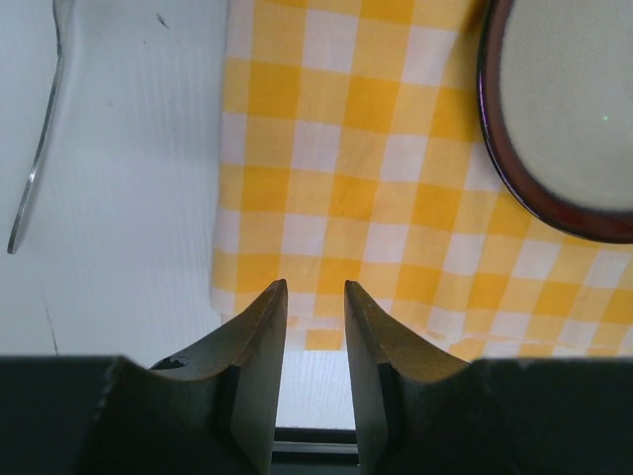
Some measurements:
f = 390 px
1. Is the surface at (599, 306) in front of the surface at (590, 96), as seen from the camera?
No.
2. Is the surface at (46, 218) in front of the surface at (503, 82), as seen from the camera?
No.
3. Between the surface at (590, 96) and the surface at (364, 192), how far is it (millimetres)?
124
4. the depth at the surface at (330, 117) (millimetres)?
200
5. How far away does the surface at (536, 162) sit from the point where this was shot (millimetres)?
208
